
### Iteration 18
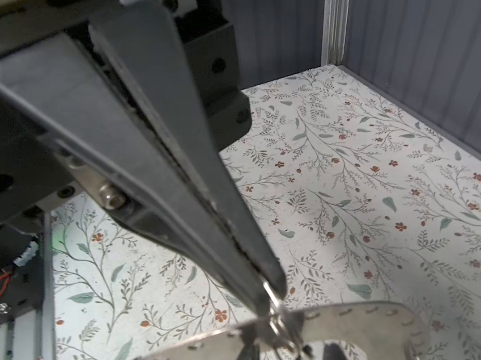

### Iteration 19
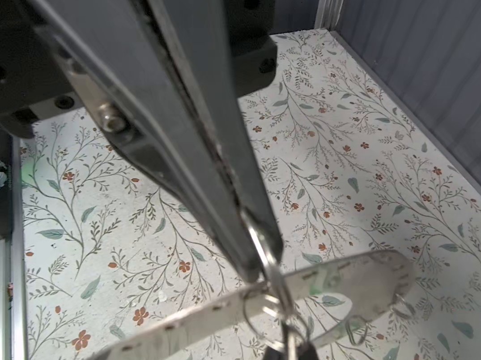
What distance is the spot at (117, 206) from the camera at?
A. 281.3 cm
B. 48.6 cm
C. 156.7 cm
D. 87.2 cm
B.
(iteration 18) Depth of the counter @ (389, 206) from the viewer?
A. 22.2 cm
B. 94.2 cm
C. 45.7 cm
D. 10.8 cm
C.
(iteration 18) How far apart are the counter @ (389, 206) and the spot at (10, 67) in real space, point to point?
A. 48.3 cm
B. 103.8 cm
A.
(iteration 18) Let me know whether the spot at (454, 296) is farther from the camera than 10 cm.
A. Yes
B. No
A.
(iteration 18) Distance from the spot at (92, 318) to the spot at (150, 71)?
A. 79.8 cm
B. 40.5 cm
B.
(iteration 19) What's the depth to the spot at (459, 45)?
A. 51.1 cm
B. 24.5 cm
A.
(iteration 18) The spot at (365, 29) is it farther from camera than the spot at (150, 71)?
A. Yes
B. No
A.
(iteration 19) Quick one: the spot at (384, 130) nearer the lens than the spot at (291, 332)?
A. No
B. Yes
A.
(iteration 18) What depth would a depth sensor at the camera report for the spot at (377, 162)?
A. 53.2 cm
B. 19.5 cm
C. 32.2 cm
A.
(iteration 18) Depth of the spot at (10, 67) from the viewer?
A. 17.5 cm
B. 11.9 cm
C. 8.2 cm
C.
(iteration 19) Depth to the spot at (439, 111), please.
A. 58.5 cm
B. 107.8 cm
A.
